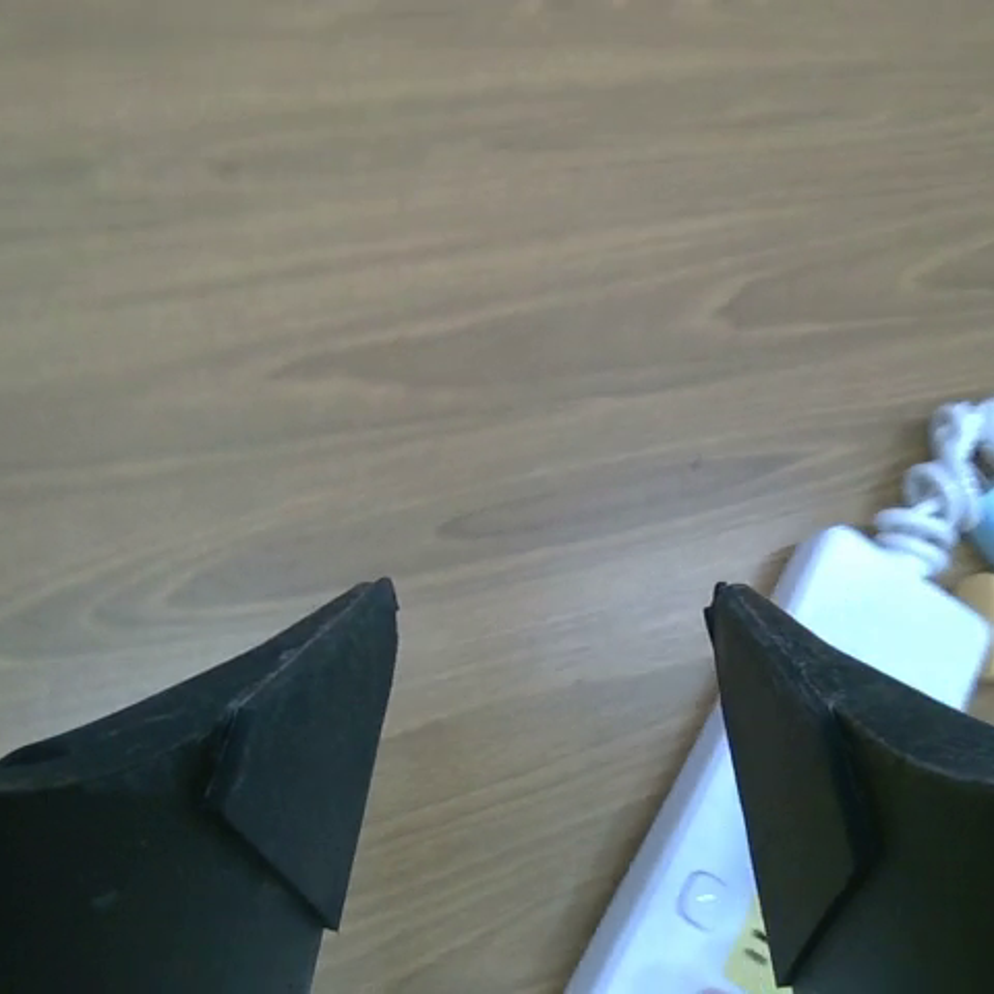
Operator: From the camera's own point of view, is the power strip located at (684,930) toward its right or left?
Robot: right
Operator: Facing the same way as the lens, would the power strip be off to your right or left?
Robot: right
